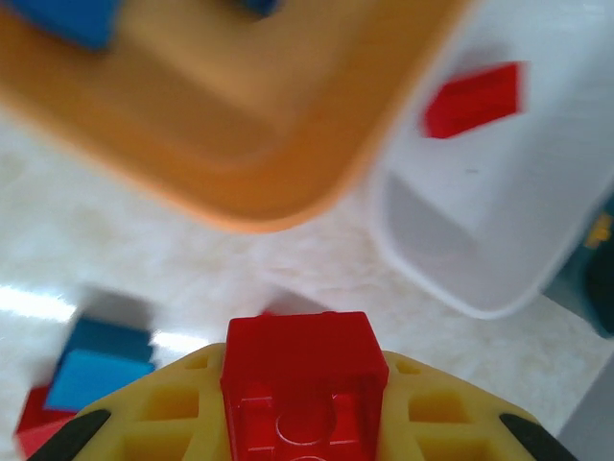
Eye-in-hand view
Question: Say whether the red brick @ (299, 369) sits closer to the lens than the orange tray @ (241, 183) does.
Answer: yes

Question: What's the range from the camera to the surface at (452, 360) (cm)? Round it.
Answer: Somewhere near 34 centimeters.

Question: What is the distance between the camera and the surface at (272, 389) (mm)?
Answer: 67 millimeters or so.

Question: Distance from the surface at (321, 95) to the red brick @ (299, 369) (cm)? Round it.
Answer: 16 centimeters

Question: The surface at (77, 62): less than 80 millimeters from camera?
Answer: no

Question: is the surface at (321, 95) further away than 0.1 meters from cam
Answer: yes

